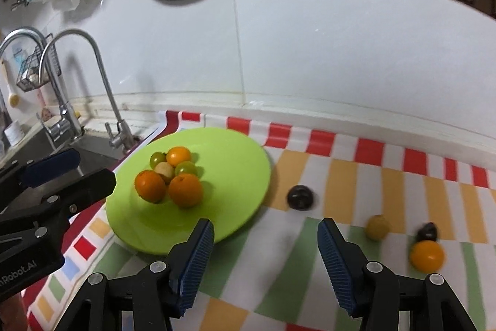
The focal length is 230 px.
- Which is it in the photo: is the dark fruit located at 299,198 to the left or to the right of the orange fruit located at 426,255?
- left
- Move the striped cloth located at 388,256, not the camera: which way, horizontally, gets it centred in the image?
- left
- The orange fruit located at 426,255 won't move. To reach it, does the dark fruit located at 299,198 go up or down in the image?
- down
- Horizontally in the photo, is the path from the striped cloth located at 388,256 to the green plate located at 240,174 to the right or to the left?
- left
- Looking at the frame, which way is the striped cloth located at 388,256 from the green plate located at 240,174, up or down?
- down
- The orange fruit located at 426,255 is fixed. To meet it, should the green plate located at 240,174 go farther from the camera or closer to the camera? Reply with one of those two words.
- closer
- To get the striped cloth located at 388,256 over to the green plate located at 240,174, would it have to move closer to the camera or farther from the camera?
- farther
